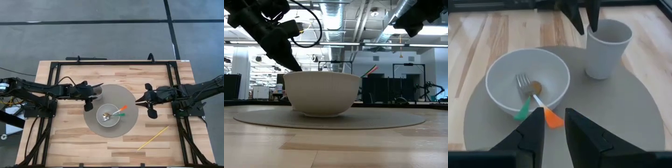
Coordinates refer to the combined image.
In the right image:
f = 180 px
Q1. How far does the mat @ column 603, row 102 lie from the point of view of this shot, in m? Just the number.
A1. 0.361

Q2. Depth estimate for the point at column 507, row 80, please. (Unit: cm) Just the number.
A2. 35.6

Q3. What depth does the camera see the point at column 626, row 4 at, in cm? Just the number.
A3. 62.9

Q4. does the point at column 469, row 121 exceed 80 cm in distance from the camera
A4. No

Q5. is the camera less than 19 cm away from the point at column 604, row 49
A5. No

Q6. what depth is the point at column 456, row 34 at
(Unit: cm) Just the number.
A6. 49.1

